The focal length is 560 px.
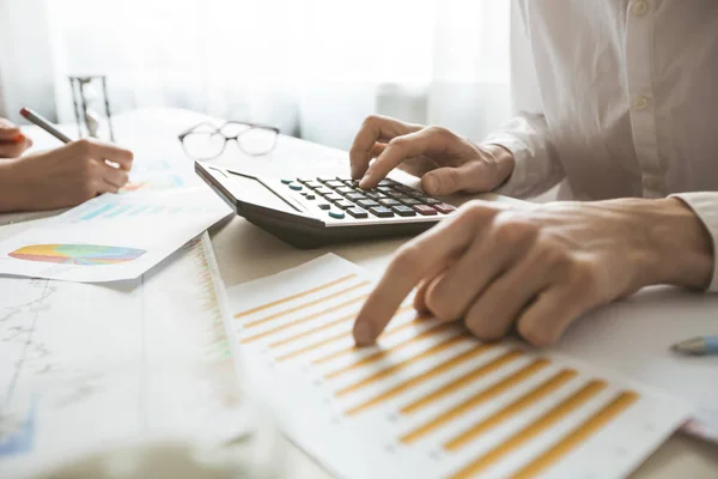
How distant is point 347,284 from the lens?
1.25 ft

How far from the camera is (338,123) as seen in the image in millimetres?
1529

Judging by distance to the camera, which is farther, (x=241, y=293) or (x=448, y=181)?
(x=448, y=181)

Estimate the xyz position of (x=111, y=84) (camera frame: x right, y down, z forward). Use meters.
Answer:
(-0.68, -0.43, 1.53)

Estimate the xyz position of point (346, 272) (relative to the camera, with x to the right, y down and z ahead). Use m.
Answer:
(-0.01, 0.02, 0.40)

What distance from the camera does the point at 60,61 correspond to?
1477 mm

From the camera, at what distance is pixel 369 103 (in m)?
1.43

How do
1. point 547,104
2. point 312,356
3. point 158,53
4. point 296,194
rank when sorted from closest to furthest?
point 312,356 → point 296,194 → point 547,104 → point 158,53

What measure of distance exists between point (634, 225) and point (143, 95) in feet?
4.90

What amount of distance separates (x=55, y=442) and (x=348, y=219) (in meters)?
0.28

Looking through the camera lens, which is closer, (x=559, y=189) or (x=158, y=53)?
(x=559, y=189)

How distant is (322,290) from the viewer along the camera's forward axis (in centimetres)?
37

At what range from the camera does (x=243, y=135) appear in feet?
3.53

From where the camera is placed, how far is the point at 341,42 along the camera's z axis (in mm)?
1444

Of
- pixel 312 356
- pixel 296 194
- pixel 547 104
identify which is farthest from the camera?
pixel 547 104

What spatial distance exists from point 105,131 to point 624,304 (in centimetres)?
110

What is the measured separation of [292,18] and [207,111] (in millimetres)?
357

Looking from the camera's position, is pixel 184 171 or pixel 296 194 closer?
pixel 296 194

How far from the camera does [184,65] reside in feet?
5.12

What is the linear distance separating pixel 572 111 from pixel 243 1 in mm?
1059

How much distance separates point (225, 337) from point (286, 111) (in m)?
1.41

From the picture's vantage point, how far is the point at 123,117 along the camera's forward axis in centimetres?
140

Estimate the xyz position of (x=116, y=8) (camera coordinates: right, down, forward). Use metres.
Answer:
(-0.64, -0.61, 1.46)
